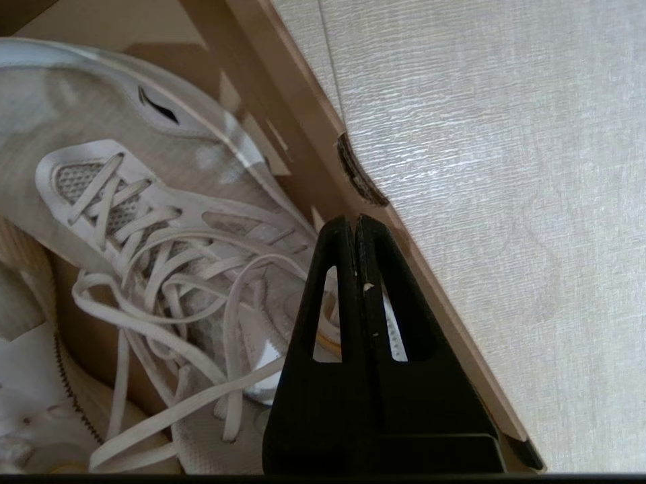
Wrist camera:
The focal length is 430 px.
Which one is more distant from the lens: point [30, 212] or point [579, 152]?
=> point [579, 152]
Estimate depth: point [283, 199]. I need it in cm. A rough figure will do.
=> 21 cm
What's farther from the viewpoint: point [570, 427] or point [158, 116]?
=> point [570, 427]
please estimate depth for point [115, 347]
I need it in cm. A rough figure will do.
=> 24 cm
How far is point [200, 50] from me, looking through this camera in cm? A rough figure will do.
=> 22 cm
